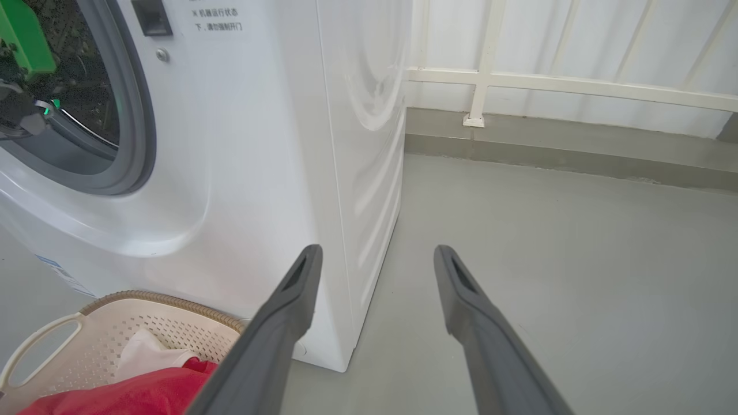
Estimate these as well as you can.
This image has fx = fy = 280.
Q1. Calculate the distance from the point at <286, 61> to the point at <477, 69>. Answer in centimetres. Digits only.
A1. 103.6

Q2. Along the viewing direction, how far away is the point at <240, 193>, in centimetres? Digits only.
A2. 22.9

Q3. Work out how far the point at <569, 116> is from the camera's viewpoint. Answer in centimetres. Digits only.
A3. 103.9

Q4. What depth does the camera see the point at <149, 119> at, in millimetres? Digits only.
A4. 231

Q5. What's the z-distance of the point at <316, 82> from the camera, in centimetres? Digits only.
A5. 19.4

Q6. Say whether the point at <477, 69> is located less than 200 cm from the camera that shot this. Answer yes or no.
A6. yes

